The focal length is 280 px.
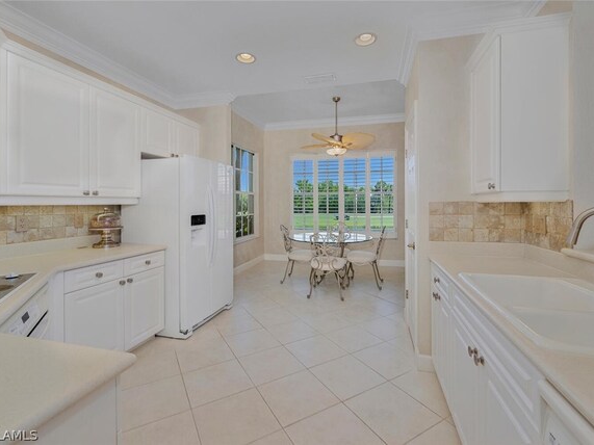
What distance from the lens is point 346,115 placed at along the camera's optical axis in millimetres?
5475

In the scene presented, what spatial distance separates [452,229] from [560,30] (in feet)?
4.31

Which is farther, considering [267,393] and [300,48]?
[300,48]

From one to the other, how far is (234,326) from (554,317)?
2.61 metres

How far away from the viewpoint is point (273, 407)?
5.95 feet

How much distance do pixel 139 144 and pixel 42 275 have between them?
5.26ft

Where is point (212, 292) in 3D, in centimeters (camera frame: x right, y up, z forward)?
(-93, -78, 313)

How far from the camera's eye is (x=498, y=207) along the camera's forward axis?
83.4 inches

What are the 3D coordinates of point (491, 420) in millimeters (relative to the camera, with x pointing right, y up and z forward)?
(723, -737, 1049)

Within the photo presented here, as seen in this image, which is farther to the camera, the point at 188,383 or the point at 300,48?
the point at 300,48

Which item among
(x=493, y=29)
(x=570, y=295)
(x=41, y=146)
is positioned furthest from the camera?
(x=41, y=146)

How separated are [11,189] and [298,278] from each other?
151 inches

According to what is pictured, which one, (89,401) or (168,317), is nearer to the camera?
(89,401)

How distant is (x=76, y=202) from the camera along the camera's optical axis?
7.48 ft

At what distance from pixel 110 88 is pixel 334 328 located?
10.2 ft

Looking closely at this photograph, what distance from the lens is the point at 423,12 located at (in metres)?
2.12

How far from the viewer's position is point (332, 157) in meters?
5.93

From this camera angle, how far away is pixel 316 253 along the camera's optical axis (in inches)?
164

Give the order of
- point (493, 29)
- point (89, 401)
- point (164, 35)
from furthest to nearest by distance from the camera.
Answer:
point (164, 35), point (493, 29), point (89, 401)

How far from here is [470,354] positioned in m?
1.25

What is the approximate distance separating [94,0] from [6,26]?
2.31 feet

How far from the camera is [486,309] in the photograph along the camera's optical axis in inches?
42.7

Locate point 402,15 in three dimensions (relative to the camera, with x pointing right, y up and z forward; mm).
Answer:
(803, 1585, 2158)
